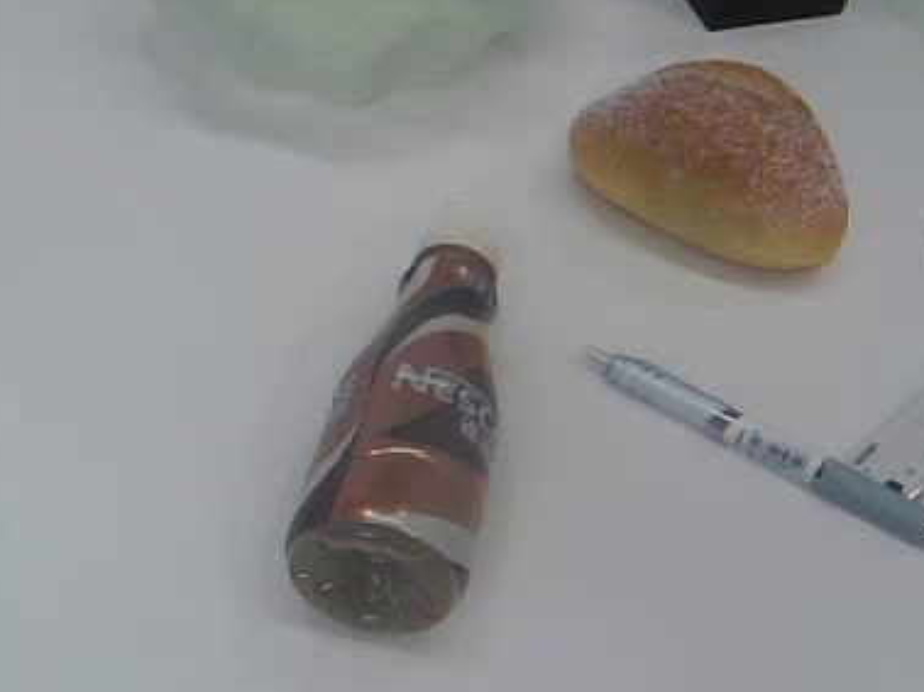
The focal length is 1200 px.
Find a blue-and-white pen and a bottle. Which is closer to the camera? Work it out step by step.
Blue-and-white pen: pixel (807, 468), depth ≈ 42.4 cm
Bottle: pixel (385, 529), depth ≈ 35.2 cm
Comparison: 35.2 < 42.4
Answer: bottle
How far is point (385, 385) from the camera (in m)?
0.386
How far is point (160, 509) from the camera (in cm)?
42.5
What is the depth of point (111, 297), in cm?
48.8
